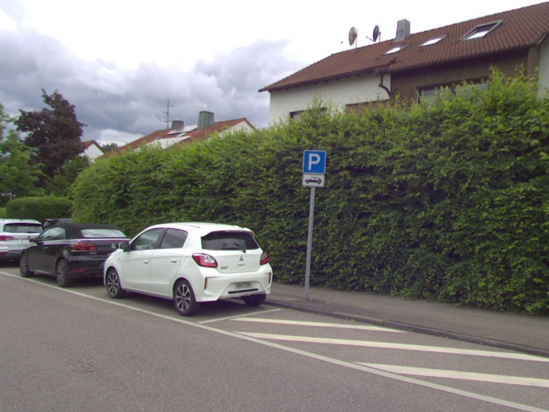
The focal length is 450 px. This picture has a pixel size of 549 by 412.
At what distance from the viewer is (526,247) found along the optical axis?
7.02 m

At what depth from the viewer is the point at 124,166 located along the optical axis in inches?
695

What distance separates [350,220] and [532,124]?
3.92 metres

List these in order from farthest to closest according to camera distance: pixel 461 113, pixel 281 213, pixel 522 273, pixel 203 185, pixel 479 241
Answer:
pixel 203 185
pixel 281 213
pixel 461 113
pixel 479 241
pixel 522 273

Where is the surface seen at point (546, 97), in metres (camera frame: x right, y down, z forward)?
(5.20, -2.01, 8.15)

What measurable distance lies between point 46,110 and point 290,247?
41.9 meters

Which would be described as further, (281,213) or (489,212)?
(281,213)

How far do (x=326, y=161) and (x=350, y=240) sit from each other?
6.76ft

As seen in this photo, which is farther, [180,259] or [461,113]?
[461,113]

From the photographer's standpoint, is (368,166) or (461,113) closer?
(461,113)

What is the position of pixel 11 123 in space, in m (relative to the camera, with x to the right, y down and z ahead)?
(-21.24, -6.54, 38.93)

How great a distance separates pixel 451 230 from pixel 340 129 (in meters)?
3.47

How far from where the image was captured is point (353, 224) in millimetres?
9602

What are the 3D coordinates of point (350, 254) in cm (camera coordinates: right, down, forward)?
(163, 101, 950)

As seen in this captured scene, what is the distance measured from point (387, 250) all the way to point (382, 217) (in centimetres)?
68

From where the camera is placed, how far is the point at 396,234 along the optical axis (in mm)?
8617

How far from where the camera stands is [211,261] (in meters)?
7.26

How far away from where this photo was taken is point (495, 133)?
757 centimetres

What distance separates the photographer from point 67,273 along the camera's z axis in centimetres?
1042

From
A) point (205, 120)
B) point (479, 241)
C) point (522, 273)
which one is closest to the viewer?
point (522, 273)

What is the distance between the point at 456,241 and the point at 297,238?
3800mm

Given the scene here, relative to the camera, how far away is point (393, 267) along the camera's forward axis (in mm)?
8842

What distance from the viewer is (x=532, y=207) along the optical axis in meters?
7.04
